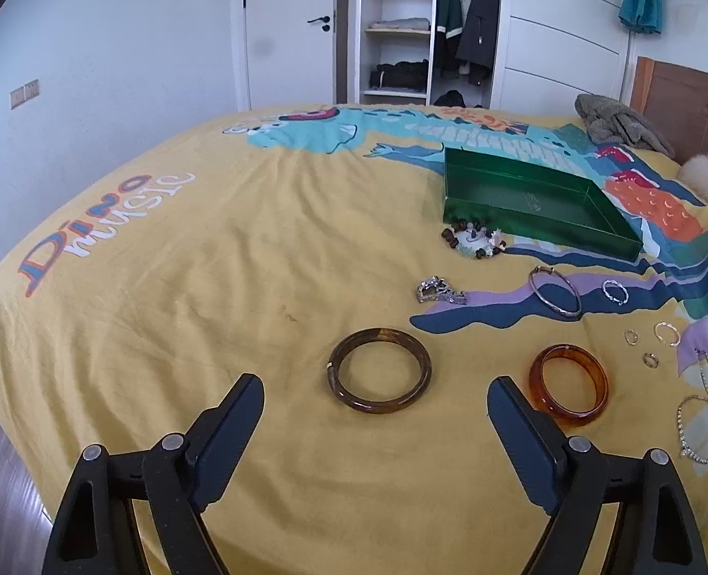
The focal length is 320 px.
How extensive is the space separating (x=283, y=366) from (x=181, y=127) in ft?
7.187

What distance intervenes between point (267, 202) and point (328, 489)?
36.9 centimetres

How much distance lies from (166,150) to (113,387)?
32.24 inches

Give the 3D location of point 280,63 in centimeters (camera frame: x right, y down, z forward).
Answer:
(-56.1, -161.0, 181.0)

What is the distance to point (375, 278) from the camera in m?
0.304

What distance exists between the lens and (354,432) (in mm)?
193

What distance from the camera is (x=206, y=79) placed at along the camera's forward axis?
5.721 feet

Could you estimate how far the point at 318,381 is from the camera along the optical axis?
0.224m

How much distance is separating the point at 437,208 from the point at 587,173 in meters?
0.483

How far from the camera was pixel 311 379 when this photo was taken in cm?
22.4

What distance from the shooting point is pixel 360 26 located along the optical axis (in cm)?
120.1

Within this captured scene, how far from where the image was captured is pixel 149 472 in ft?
0.177

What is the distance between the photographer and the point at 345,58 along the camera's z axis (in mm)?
1684

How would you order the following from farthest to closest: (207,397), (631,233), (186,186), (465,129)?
1. (465,129)
2. (186,186)
3. (631,233)
4. (207,397)

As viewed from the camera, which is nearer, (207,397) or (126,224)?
(207,397)

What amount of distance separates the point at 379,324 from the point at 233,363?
12.4cm

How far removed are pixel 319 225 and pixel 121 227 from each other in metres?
0.331

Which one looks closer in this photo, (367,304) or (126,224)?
(367,304)

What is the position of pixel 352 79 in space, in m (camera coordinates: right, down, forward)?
(-0.027, -1.150, 1.474)

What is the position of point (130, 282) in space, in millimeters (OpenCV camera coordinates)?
(-253, -6, 289)

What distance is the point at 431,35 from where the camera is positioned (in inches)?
47.22

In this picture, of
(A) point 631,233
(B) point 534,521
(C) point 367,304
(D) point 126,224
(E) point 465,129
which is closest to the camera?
(B) point 534,521
